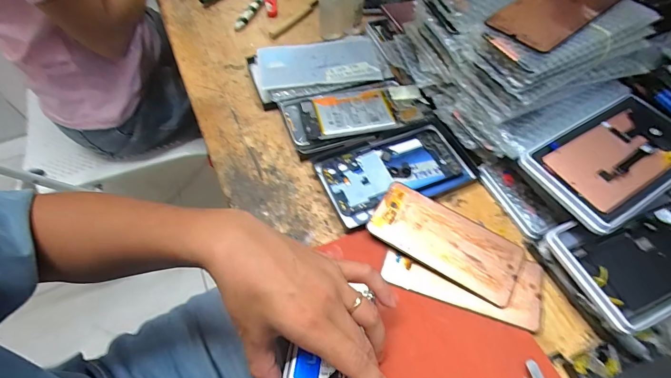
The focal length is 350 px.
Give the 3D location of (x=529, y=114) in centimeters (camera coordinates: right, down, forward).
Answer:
(20.5, -7.8, 37.4)

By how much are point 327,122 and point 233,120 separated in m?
0.126

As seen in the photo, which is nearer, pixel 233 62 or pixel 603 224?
pixel 603 224

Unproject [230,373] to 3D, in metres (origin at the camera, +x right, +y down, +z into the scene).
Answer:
(-0.135, 0.236, 0.453)

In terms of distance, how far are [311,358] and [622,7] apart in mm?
448

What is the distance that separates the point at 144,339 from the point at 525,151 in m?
0.516

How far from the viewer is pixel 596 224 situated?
1.037ft

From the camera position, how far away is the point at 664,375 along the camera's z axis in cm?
28.5

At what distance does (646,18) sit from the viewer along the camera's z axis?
0.345 meters

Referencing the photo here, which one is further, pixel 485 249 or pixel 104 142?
pixel 104 142

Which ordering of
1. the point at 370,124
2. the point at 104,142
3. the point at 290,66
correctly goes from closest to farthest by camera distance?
the point at 370,124
the point at 290,66
the point at 104,142

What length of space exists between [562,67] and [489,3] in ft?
0.361

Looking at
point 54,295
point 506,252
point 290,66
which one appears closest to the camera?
point 506,252

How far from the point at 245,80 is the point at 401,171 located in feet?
0.846

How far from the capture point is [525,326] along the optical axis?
328mm

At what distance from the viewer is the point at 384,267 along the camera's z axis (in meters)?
0.354

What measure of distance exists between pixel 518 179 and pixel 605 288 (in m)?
0.137

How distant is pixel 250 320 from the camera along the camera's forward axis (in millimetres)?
264

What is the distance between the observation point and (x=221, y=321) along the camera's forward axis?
49.6cm

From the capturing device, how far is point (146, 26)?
0.755 meters

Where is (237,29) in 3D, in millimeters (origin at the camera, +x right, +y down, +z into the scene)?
(-154, -252, 559)

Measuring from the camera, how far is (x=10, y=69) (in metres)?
1.039
